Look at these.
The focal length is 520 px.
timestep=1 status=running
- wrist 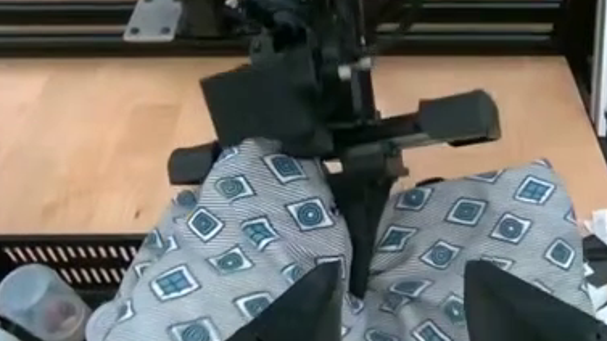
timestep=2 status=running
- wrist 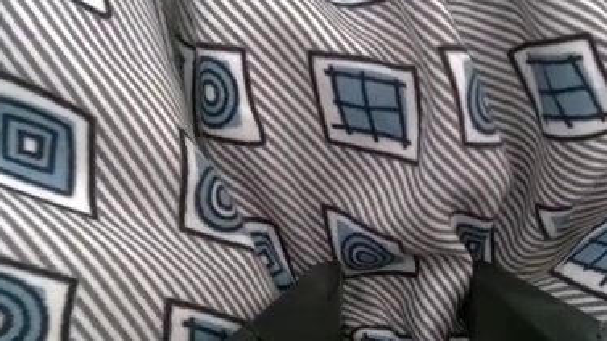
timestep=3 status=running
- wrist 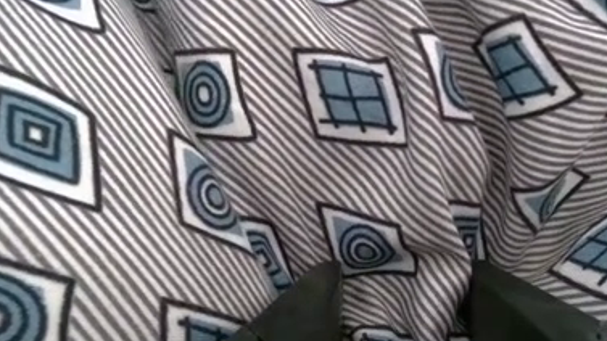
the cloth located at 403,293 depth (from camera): 10.1cm.
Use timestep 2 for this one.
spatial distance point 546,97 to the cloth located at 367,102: 4.0cm.
